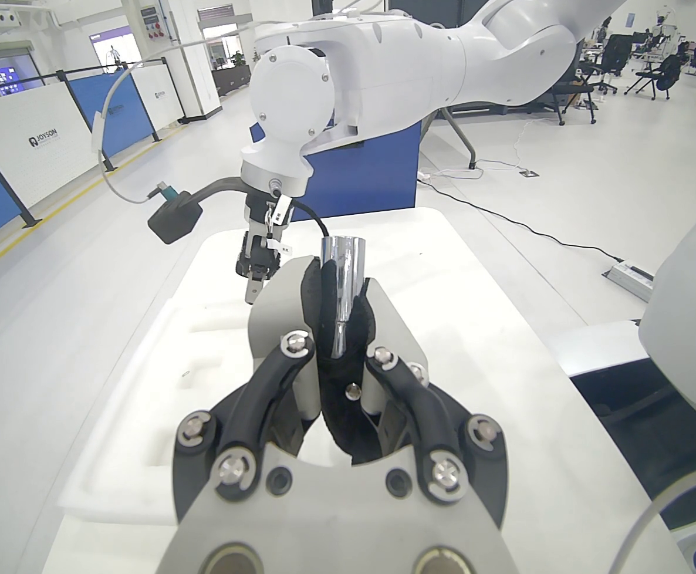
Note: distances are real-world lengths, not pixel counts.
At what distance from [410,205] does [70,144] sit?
13.535ft

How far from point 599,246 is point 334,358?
2.033 meters

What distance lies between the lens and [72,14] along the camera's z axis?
145.14 inches

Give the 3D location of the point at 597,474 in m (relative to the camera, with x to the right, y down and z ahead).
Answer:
(0.247, 0.185, 0.262)

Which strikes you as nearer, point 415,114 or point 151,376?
point 415,114

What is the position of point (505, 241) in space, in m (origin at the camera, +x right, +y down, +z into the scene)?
(0.927, -0.267, 1.650)

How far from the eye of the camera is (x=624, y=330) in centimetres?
70.4

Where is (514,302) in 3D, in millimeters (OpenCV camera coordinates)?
(768, 71, 1293)

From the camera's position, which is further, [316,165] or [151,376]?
[316,165]

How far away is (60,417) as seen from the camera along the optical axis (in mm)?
987

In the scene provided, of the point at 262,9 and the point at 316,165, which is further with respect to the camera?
the point at 262,9

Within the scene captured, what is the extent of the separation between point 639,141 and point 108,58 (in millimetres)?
7480

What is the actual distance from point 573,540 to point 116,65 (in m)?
5.741

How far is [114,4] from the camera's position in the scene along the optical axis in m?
3.820

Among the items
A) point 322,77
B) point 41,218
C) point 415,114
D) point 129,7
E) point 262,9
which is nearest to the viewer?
point 322,77

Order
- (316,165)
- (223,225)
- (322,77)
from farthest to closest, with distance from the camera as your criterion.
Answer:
(223,225), (316,165), (322,77)

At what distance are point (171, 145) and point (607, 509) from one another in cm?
536.7

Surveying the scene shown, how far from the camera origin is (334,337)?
0.120m

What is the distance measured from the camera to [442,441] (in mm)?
67

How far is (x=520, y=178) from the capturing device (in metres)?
2.258

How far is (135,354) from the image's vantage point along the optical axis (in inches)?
15.07

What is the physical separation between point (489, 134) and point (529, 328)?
3562 millimetres

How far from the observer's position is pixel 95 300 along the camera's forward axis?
4.877ft
